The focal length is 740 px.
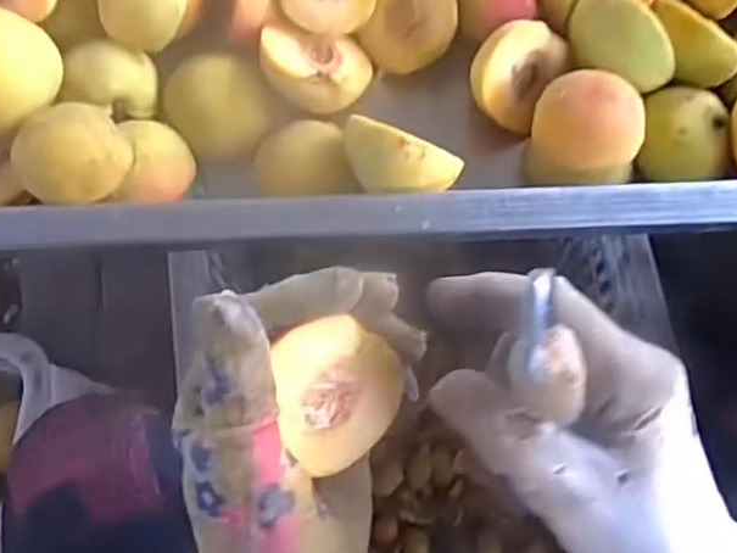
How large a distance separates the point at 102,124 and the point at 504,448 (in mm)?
271

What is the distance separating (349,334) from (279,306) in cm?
3.0

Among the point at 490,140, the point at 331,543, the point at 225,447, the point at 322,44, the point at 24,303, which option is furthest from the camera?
the point at 24,303

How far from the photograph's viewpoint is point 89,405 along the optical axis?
1.308ft

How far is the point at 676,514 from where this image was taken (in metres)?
0.244

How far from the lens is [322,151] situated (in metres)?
0.399

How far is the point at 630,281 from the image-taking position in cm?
55.5

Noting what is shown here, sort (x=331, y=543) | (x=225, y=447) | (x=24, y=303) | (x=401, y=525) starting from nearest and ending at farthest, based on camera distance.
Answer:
(x=225, y=447)
(x=331, y=543)
(x=401, y=525)
(x=24, y=303)

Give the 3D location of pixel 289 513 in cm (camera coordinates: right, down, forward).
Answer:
(-2.6, 7.8, 24.5)

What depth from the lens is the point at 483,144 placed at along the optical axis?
1.541ft

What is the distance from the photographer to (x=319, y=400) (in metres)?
0.272

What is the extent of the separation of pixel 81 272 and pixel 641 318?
0.629 m

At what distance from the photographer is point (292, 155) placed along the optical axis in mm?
400

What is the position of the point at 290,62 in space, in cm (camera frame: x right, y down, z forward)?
(-4.2, -11.6, 40.4)

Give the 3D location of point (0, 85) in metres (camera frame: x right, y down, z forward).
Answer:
(-0.188, -0.098, 0.387)

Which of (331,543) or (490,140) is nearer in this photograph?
(331,543)

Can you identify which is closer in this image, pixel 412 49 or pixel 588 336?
pixel 588 336

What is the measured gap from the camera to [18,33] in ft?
1.289

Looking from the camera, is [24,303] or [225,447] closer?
[225,447]

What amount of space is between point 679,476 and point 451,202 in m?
0.178

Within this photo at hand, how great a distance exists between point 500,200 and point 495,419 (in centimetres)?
16.4

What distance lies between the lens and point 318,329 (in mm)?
268

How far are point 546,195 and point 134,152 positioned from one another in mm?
217
